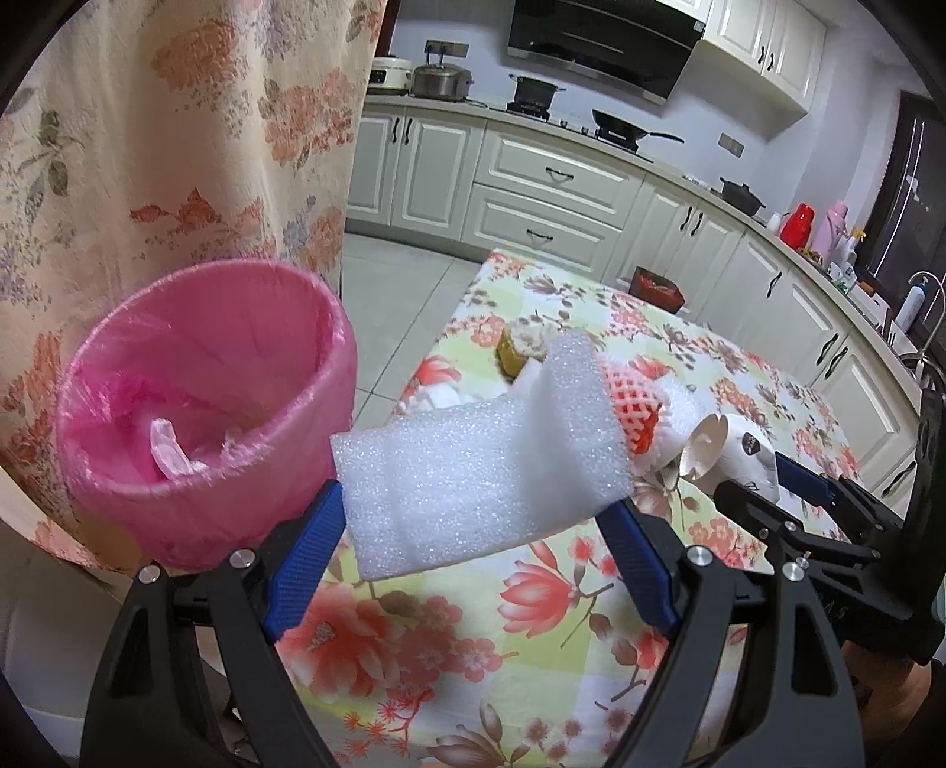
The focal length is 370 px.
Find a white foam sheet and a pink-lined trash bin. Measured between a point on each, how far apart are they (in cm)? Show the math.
White foam sheet: pixel (471, 481), depth ≈ 11.5 cm
Pink-lined trash bin: pixel (241, 353), depth ≈ 32.9 cm
Difference across the image ≈ 25.1 cm
Depth difference = 32.9 − 11.5 = 21.4 cm
Total distance = √(difference across the image² + depth difference²) = √(25.1² + 21.4²) = 33.0 cm
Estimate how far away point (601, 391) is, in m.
0.11
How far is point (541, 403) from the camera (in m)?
0.12
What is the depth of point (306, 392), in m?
0.18
